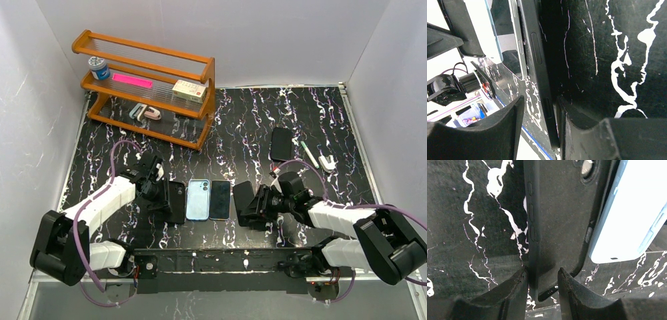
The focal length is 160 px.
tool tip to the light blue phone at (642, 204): 12 cm
